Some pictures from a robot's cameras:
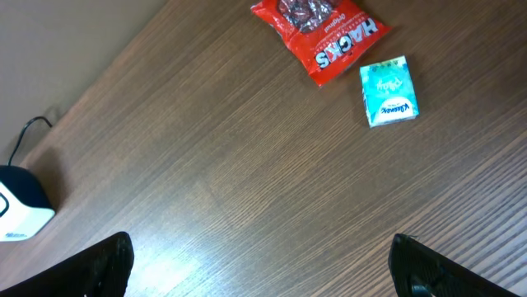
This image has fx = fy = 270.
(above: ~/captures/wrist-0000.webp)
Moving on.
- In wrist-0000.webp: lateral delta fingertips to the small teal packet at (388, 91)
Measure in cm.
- Right by 14.9 cm
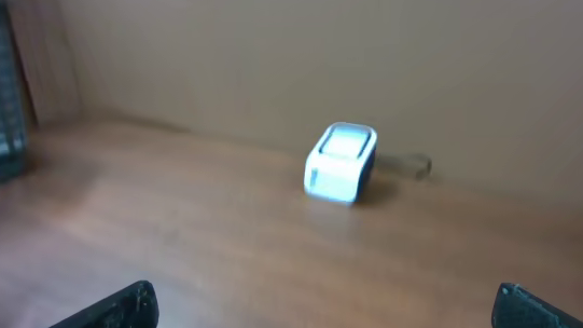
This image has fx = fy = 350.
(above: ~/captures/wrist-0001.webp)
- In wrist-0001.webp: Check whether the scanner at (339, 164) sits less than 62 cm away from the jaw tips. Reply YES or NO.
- YES
